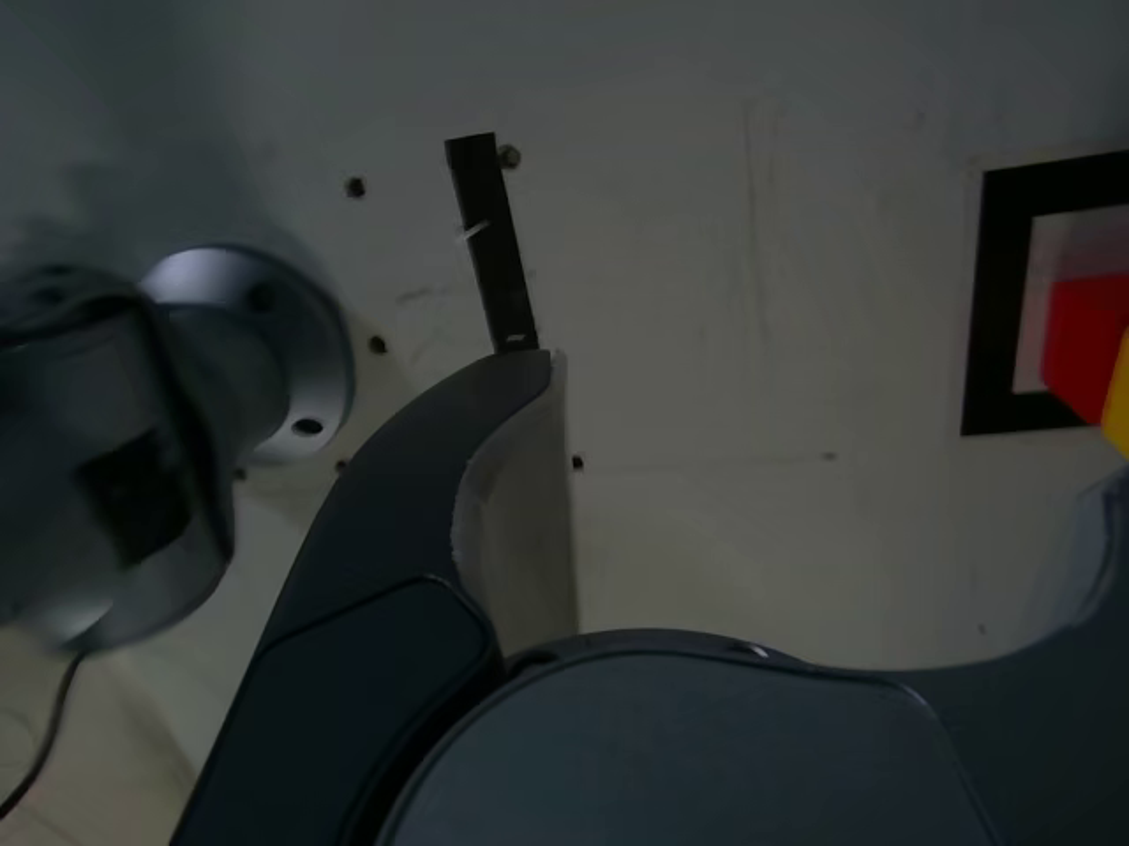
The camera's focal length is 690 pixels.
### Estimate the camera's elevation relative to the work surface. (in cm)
27.5 centimeters

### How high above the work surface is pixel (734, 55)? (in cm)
0.0 centimeters

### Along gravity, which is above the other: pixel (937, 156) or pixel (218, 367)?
pixel (218, 367)

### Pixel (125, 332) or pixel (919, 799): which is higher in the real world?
pixel (919, 799)

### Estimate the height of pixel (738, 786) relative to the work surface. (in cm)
24.1 centimeters

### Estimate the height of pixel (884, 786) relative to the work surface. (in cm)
24.0 centimeters

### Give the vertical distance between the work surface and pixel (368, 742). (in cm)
23.8 centimeters

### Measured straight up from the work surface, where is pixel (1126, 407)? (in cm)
5.1 centimeters

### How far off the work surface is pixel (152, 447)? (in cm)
10.6 centimeters

